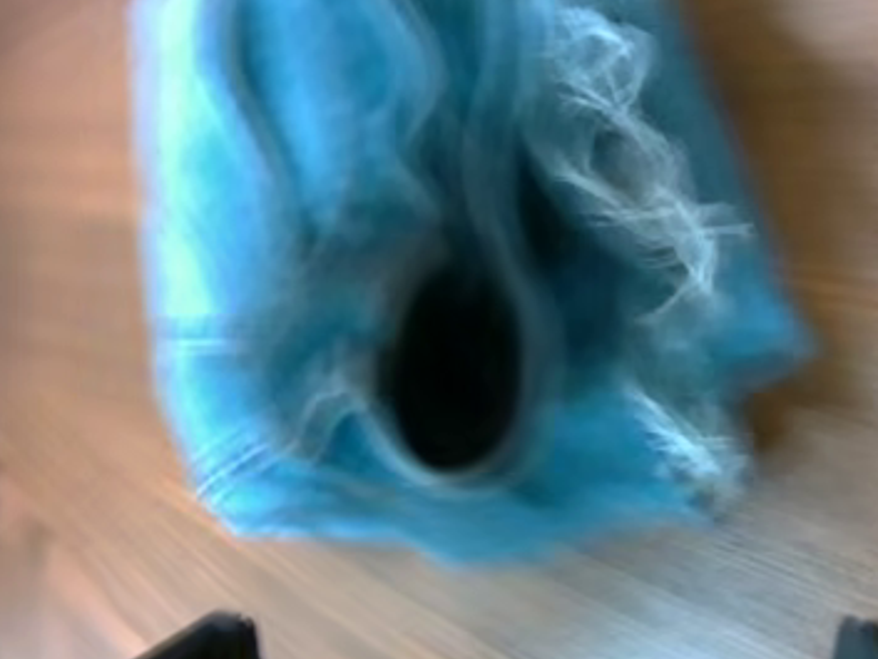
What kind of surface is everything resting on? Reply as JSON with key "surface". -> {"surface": "wood-grain, brown"}
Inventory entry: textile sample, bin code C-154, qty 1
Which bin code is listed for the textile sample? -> The bin code listed is C-154.
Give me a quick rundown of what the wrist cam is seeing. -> A bunched-up blue cloth item that looks like denim fills most of the view, with a dark opening in the middle and pale frayed threads on the right. It's lying on a brown wood-grain surface. The shot is blurry, and dark tips, likely the gripper's, show at the bottom left and bottom right corners.
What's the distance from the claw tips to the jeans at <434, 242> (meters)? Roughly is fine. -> 0.12 m
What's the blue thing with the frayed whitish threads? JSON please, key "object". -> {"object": "folded or bunched piece of denim-like fabric"}
